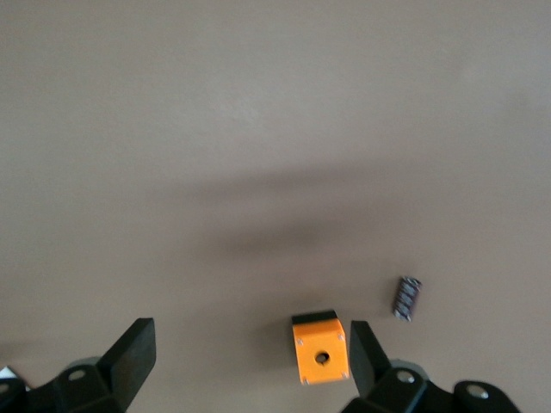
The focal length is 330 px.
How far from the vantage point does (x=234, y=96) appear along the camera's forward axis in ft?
1.518

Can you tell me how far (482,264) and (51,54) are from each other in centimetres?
70.4

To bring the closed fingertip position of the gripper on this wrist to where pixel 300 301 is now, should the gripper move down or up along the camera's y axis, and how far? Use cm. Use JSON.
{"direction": "down", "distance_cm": 8.9}

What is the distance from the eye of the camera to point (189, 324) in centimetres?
52.9

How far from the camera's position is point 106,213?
487 millimetres

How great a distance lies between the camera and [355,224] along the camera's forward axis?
50.8cm

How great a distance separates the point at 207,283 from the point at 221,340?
0.101 metres

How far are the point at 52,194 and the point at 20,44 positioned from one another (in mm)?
202

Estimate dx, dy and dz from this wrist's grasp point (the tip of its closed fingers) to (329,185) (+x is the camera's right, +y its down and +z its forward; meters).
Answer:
(0.087, -0.093, 0.330)

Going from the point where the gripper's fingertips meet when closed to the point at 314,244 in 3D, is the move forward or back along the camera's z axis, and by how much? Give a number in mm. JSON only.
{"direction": "forward", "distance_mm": 348}

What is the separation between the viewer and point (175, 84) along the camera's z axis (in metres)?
0.456

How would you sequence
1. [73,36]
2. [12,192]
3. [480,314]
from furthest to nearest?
[480,314], [12,192], [73,36]

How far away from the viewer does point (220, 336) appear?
53.6 centimetres

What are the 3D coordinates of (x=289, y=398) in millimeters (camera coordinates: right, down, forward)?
(20, 327, 566)

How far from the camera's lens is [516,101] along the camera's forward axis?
1.579 feet

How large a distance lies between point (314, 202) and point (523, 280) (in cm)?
37.3

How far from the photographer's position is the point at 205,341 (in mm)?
536

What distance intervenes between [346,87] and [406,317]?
0.359 m

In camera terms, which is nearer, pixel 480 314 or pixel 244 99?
pixel 244 99

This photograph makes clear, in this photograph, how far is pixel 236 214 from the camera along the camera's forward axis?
19.55 inches

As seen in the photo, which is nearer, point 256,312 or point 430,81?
point 430,81

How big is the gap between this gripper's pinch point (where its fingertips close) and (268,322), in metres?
0.391

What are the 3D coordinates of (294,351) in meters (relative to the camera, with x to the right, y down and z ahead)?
(0.028, 0.237, 0.548)

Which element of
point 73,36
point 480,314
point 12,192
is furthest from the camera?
point 480,314

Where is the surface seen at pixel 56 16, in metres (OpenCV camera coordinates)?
(-0.290, -0.250, 0.432)

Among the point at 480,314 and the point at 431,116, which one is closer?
the point at 431,116

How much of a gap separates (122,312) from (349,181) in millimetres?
405
